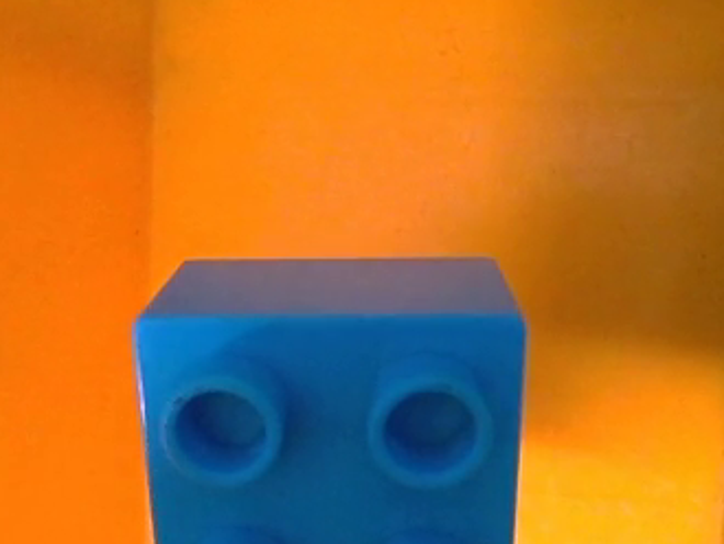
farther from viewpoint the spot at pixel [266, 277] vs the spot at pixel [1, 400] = spot at pixel [1, 400]
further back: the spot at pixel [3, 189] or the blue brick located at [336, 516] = spot at pixel [3, 189]
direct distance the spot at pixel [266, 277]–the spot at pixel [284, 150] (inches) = 2.6
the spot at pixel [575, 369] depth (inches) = 5.2
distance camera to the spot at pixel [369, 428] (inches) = 2.5
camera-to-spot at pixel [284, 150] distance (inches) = 5.5
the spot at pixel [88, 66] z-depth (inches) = 4.9
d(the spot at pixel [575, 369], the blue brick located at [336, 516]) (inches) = 2.8
